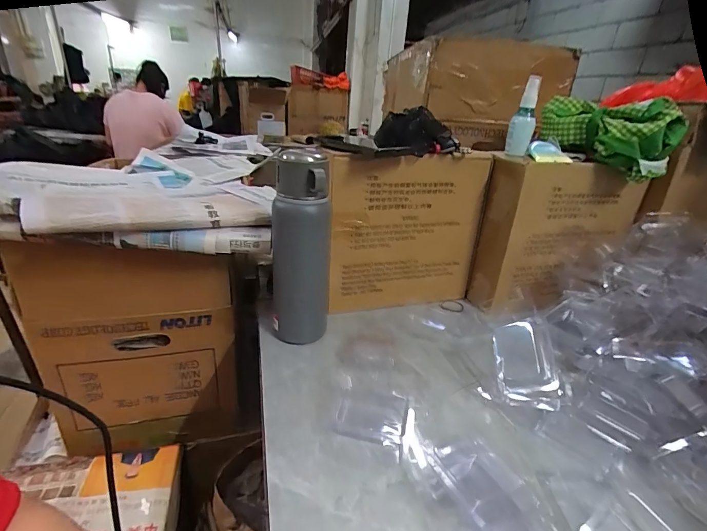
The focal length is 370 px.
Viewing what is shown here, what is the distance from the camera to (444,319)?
638 millimetres

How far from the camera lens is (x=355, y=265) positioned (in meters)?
0.62

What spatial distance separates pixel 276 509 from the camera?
33.3 cm

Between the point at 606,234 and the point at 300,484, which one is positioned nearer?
the point at 300,484

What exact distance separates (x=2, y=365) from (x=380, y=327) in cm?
187.5

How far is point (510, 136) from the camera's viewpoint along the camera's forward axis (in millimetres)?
618

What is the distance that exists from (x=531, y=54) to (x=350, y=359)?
0.69 m

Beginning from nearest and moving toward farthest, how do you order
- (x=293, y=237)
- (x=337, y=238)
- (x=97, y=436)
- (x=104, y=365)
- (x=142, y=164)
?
1. (x=293, y=237)
2. (x=337, y=238)
3. (x=104, y=365)
4. (x=97, y=436)
5. (x=142, y=164)

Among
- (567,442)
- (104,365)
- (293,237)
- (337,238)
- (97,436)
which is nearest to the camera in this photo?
(567,442)

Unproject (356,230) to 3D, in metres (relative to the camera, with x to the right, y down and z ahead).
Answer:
(0.005, -0.057, 0.594)

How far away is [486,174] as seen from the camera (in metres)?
0.62

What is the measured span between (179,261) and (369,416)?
1.355ft

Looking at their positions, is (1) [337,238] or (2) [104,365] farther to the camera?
(2) [104,365]

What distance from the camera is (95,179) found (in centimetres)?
82.7

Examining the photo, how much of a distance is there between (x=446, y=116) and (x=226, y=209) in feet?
1.66

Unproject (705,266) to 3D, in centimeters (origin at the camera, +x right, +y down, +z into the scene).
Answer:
(52.8, 0.2, 55.2)

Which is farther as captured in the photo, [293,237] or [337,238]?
[337,238]

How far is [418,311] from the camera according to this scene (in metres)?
0.66

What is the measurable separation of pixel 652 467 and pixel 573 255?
0.37 metres

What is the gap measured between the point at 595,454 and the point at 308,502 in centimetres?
30.9

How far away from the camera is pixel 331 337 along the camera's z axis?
579 millimetres

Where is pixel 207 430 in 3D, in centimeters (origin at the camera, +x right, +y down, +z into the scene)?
(-30.7, 34.6, 77.5)

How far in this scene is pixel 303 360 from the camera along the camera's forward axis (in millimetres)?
520
